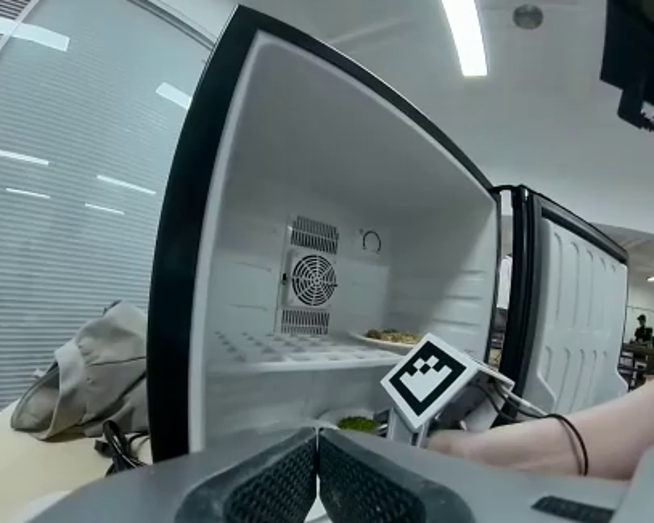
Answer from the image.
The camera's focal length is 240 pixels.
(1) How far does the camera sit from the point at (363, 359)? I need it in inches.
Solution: 9.1 inches
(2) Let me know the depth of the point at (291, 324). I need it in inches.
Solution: 14.2 inches
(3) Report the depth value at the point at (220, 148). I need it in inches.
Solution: 4.9 inches
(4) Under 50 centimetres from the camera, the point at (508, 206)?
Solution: yes
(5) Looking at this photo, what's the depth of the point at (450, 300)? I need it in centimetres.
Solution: 36.6 centimetres
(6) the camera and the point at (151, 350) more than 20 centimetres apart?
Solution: no
